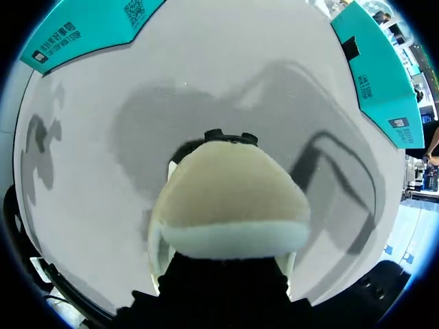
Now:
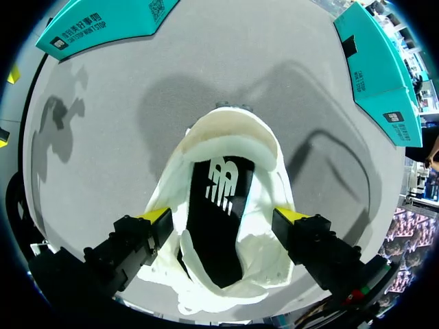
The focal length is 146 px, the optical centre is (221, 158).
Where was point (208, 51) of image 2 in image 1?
[192, 54]
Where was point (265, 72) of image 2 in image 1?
[259, 73]
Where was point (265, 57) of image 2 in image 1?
[258, 57]
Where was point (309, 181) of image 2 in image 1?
[315, 194]
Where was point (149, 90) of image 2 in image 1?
[127, 105]
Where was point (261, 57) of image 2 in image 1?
[254, 56]
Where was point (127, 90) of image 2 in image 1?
[104, 106]
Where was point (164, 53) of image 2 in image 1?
[143, 61]
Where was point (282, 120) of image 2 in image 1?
[284, 129]
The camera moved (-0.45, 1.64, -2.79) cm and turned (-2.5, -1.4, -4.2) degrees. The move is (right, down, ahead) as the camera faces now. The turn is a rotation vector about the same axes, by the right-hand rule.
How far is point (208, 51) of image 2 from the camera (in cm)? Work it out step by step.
Match in image 1: (192, 54)
Lens distortion: too large to triangulate
Depth ≈ 16.7 cm
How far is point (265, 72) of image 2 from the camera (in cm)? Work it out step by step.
Match in image 1: (259, 73)
Lens distortion: too large to triangulate
Depth ≈ 17.4 cm
